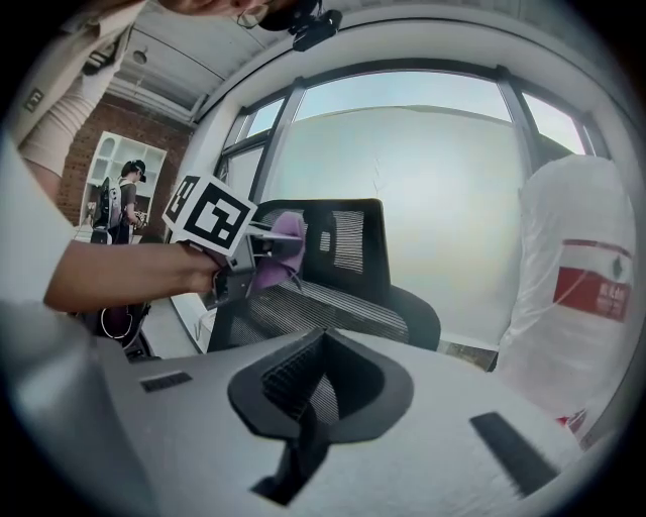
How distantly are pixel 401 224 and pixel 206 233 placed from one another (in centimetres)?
73.8

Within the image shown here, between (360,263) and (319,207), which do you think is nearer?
(360,263)

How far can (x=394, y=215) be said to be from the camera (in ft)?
2.270

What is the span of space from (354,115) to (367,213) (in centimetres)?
99.1

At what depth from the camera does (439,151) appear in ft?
1.895

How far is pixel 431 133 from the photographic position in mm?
587

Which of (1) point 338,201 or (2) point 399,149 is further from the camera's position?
(2) point 399,149

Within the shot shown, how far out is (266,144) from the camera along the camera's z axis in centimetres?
97.1

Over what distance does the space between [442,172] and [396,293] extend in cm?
73.9

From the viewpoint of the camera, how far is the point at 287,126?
100.2 cm

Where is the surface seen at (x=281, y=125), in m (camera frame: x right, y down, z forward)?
(-0.350, -1.005, 0.961)

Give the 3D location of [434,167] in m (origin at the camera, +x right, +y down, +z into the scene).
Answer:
(0.536, -0.428, 0.596)

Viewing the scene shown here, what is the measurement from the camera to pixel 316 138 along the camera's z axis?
90.4 cm

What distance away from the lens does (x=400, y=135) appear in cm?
66.4

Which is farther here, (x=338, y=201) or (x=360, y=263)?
(x=338, y=201)

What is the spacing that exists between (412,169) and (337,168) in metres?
0.416

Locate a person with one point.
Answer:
(125, 197)

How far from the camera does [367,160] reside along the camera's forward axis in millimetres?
750
